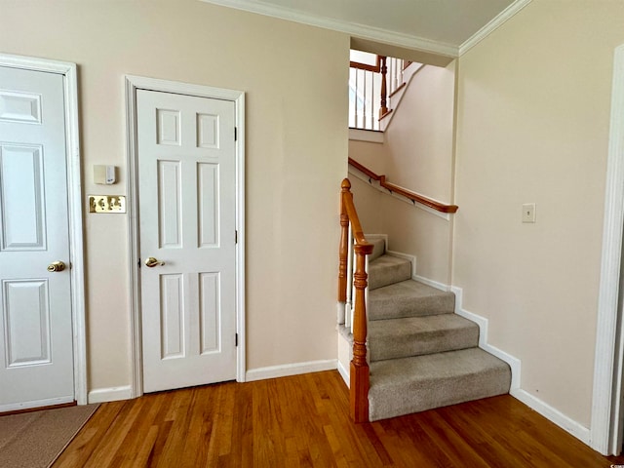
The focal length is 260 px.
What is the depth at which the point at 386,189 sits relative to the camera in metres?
3.12

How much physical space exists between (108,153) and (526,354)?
296 centimetres

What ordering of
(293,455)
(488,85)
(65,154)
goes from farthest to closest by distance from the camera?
1. (488,85)
2. (65,154)
3. (293,455)

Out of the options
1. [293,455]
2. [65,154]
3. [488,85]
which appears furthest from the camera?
[488,85]

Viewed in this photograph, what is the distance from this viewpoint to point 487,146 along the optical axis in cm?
200

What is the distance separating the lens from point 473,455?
1.33 metres

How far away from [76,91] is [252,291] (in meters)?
1.63

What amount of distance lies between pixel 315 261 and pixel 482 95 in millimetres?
1822

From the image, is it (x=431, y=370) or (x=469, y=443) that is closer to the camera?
(x=469, y=443)

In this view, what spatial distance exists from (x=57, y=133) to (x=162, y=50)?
0.81 metres

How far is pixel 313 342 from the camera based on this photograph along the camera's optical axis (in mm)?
2037

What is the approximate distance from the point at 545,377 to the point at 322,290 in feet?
4.85

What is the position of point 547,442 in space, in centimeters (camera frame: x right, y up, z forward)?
(127, -112, 142)

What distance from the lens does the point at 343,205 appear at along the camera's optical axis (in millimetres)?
1952

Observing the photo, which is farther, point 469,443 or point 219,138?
point 219,138

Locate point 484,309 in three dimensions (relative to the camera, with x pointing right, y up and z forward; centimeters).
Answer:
(132, -58, 203)

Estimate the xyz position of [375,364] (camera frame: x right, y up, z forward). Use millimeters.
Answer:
(437, -890, 1803)

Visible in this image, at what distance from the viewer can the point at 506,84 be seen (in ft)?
6.06

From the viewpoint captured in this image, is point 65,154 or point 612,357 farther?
point 65,154

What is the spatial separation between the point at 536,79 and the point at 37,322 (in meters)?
3.44

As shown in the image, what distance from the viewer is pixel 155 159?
1.71 meters

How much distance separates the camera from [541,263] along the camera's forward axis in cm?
163

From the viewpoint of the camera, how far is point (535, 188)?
65.4 inches
